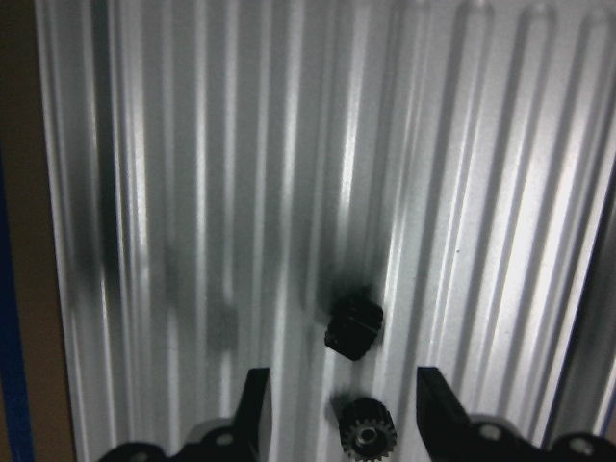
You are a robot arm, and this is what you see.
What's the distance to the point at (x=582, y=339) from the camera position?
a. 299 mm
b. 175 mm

b.

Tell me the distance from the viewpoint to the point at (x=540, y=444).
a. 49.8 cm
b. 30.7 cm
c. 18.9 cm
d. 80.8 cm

c.

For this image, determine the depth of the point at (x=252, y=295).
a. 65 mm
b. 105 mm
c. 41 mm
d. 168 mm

d.

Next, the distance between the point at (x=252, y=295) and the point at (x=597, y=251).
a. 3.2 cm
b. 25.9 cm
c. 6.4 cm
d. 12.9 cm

d.

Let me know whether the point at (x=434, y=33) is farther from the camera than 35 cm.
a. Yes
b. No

b.

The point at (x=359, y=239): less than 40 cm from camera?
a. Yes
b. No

a.

